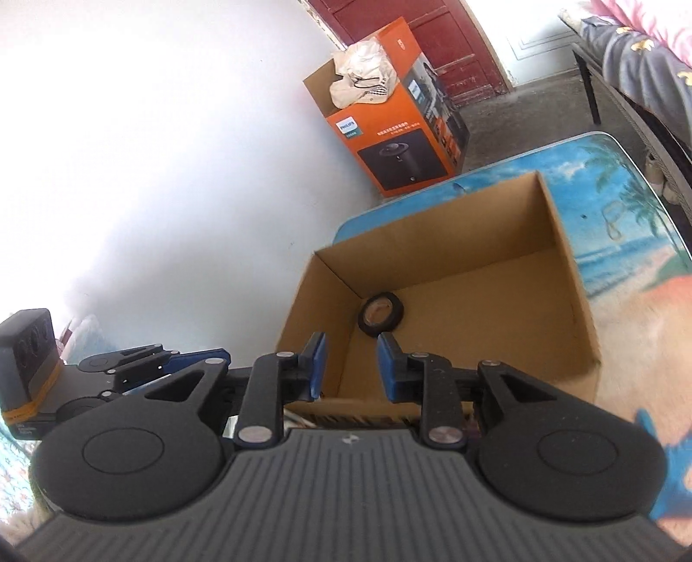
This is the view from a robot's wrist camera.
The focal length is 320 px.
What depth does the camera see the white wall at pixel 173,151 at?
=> 90 cm.
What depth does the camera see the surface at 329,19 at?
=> 158 cm.
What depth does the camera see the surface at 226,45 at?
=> 108 cm.
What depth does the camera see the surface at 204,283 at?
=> 95 cm.
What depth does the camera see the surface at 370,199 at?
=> 165 cm.
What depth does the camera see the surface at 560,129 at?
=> 113 cm.
